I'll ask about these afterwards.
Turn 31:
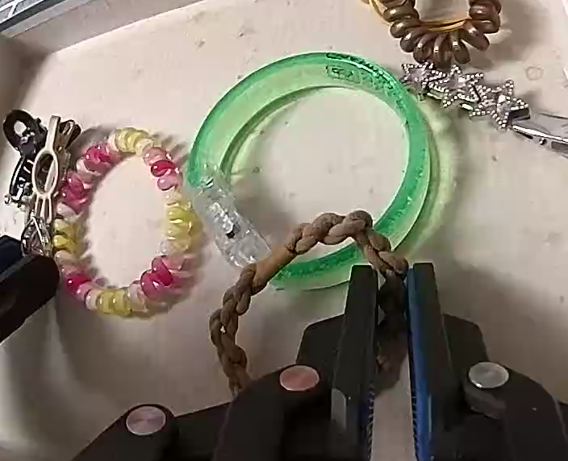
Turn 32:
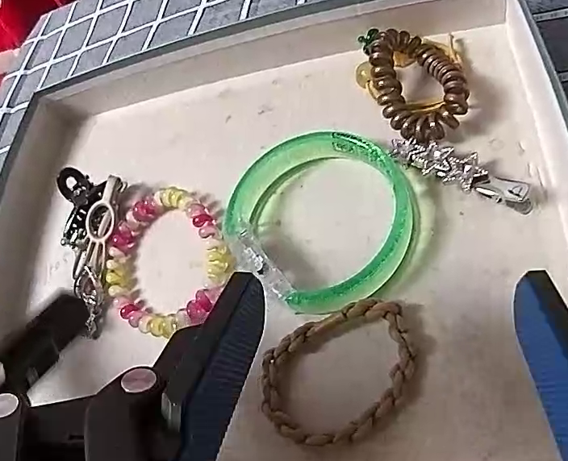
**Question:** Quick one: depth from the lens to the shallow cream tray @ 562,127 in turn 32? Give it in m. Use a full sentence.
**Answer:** The distance between the lens and the shallow cream tray @ 562,127 in turn 32 is 0.153m.

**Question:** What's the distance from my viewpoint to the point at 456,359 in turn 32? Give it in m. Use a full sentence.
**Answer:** The distance between the lens and the point at 456,359 in turn 32 is 0.159m.

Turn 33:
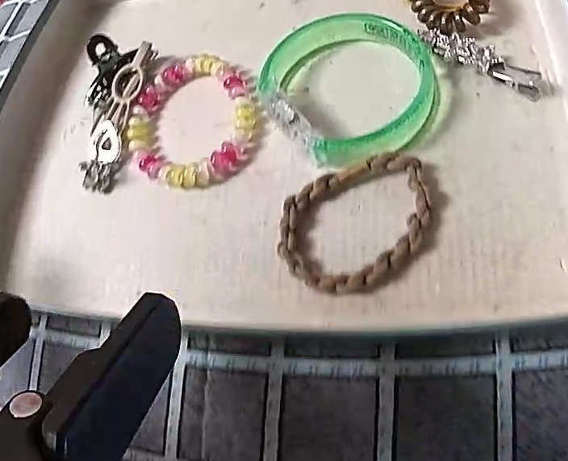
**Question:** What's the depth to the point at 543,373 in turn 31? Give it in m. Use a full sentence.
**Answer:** Seen from the camera, the point at 543,373 in turn 31 lies at a depth of 0.111m.

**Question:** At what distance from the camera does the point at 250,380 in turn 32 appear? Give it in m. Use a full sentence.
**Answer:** By my estimate, the point at 250,380 in turn 32 is 0.185m from the camera.

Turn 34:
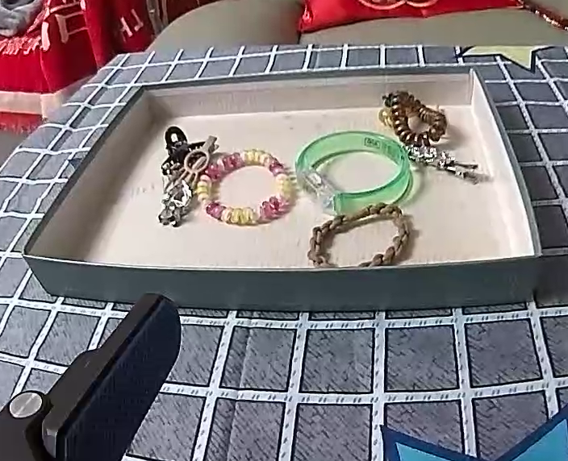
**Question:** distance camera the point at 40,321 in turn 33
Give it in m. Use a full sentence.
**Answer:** The distance from the camera to the point at 40,321 in turn 33 is 0.215m.

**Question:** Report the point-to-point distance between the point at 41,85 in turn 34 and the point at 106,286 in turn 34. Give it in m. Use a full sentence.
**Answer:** The Euclidean distance from the point at 41,85 in turn 34 to the point at 106,286 in turn 34 measures 0.919m.

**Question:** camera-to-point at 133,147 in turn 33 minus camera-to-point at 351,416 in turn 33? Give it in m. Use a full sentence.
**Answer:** The point at 133,147 in turn 33 is farther from the camera than the point at 351,416 in turn 33 by 0.062m.

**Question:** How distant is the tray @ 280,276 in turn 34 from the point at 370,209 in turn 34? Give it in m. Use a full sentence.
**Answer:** From the point at 370,209 in turn 34 to the tray @ 280,276 in turn 34 it is 0.083m.

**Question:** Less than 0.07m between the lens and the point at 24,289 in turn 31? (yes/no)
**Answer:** No

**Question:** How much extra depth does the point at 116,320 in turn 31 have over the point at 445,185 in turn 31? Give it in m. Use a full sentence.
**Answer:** The depth offset of the point at 116,320 in turn 31 relative to the point at 445,185 in turn 31 is 0.028m.

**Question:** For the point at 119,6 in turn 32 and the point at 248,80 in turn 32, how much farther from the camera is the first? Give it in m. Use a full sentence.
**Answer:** The difference in camera distance, the point at 119,6 in turn 32 minus the point at 248,80 in turn 32, is 0.114m.

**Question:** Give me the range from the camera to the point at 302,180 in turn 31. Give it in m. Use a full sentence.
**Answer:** Along the camera's viewing axis, the point at 302,180 in turn 31 is 0.155m out.

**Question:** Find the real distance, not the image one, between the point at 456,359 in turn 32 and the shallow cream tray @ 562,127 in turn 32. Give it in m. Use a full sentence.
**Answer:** The estimated distance from the shallow cream tray @ 562,127 in turn 32 to the point at 456,359 in turn 32 is 0.091m.

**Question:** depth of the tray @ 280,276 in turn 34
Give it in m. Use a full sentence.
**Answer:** By my estimate, the tray @ 280,276 in turn 34 is 0.239m from the camera.

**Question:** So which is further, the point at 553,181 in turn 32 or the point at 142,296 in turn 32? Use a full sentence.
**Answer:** Of the point at 553,181 in turn 32 and the point at 142,296 in turn 32, the one sitting further away is the point at 142,296 in turn 32.

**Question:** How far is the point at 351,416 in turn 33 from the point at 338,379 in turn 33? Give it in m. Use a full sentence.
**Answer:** The direct distance between the point at 351,416 in turn 33 and the point at 338,379 in turn 33 works out to 0.014m.

